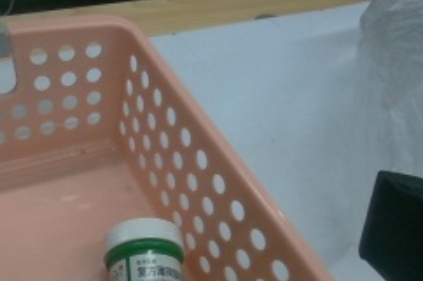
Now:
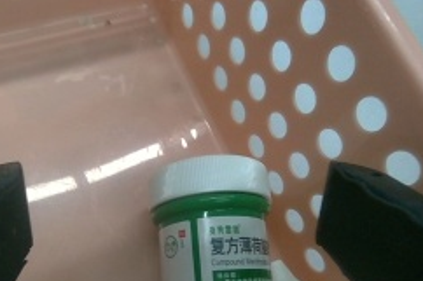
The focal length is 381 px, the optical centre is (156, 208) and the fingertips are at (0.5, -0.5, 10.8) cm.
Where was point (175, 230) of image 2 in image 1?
[117, 266]
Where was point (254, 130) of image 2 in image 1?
[174, 208]
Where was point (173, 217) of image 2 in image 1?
[116, 258]
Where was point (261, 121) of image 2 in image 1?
[176, 201]
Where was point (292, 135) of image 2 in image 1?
[192, 206]
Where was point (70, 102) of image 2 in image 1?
[56, 200]
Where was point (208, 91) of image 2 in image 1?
[148, 188]
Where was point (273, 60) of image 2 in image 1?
[175, 163]
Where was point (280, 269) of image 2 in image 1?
out of view
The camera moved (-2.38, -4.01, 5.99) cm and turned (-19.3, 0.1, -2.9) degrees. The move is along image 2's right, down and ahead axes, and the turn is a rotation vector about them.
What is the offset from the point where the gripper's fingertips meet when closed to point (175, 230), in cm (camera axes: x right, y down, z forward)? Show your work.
Same point in image 1: (117, 266)
Lens distortion: small
Without the rotation = (117, 266) rotated by (19.3, -0.1, 2.9) degrees = (116, 134)
Disparity in y = 134 - 230 = -96 px
Pixels from centre = 134 - 208 = -74 px
Depth = (focal length × move down - pixels from centre × move ahead) / disparity = (381 × (-4.01) - (-74) × 5.99) / (-96) = (-1527.81 - (-443.26)) / (-96) = -1084.55 / (-96) = 11.3 cm
Right of the camera = (x - centre x) × depth / focal length = (175 - 156) × 11.3 / 381 = 0.6 cm
Down from the camera = (y - centre y) × depth / focal length = (230 - 208) × 11.3 / 381 = 0.7 cm
From the fingertips = (right, down, depth) - fingertips = (0.6, 0.7, 11.3) - (0.5, -0.5, 10.8) = (0.1, 1.2, 0.5) cm
Between the fingers? maybe
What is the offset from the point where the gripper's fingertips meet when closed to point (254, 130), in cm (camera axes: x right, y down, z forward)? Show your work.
Same point in image 1: (174, 208)
Lens distortion: small
Without the rotation = (174, 208) rotated by (19.3, -0.1, 2.9) degrees = (178, 76)
Disparity in x = 178 - 254 = -76 px
Pixels from centre = 178 - 156 = 22 px
Depth = (focal length × move right - pixels from centre × move ahead) / disparity = (381 × (-2.38) - 22 × 5.99) / (-76) = (-906.78 - 131.78) / (-76) = -1038.56 / (-76) = 13.7 cm
Right of the camera = (x - centre x) × depth / focal length = (254 - 156) × 13.7 / 381 = 3.5 cm
Down from the camera = (y - centre y) × depth / focal length = (130 - 208) × 13.7 / 381 = -2.8 cm
From the fingertips = (right, down, depth) - fingertips = (3.5, -2.8, 13.7) - (0.5, -0.5, 10.8) = (3.0, -2.3, 2.9) cm
Between the fingers? no
